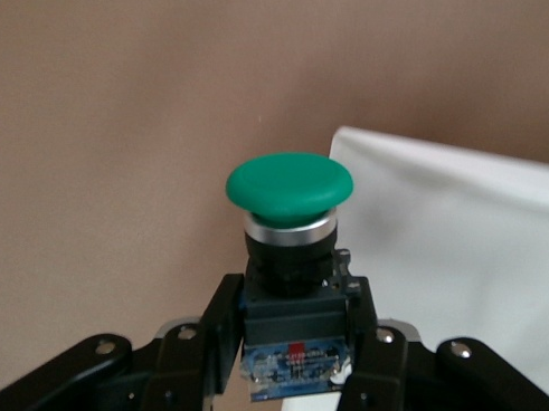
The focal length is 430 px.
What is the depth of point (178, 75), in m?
0.313
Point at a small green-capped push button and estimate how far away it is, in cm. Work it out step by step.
Pixel: (287, 188)
Edge pixels: (226, 190), (351, 190)
Span in pixels = 351 - 226 = 125 px
Actual span ~ 3.8 cm
Depth = focal length * actual span / span in pixels = 430 * 3.8 / 125 = 13.1 cm
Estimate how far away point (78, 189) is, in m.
0.347
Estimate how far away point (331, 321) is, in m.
0.136
